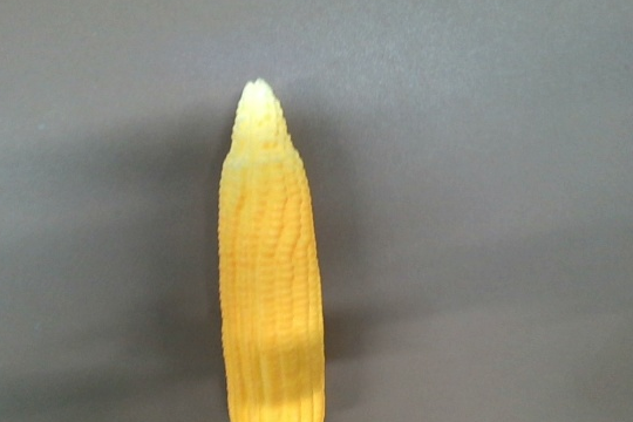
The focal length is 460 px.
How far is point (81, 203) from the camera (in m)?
0.23
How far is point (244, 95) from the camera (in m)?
0.20
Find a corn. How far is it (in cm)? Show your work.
Pixel: (269, 274)
Edge pixels: (219, 288), (319, 282)
Size in pixels = sqrt((319 - 219)**2 + (288 - 282)**2) = 100 px
True size ~ 4.8 cm
Depth = focal length * true size / size in pixels = 460 * 4.8 / 100 = 22.1 cm
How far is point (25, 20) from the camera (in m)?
0.20
